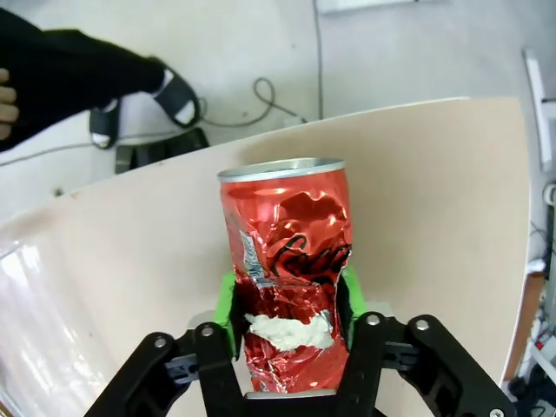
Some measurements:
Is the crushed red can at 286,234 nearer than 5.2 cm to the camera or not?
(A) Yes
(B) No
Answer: B
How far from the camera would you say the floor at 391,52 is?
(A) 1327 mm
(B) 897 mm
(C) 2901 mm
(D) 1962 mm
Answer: B
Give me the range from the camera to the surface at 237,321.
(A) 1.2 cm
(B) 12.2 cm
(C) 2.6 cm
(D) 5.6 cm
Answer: B
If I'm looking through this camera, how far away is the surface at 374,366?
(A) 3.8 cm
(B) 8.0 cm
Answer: B
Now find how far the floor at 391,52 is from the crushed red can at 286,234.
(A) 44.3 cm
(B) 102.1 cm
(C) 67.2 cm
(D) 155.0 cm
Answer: B
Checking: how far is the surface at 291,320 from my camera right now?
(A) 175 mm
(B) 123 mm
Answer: B
